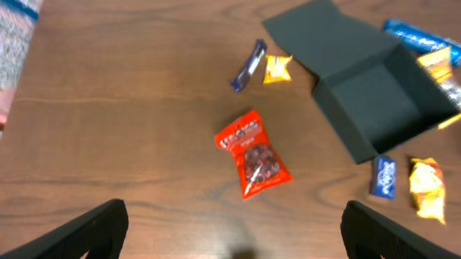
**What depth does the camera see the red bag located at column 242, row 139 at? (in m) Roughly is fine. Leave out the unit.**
0.48

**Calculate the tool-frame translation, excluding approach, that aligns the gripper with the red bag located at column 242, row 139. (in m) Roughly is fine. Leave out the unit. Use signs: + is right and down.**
(0.02, 0.16)

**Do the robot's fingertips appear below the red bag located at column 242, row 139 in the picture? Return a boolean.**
true

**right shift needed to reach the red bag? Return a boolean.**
true

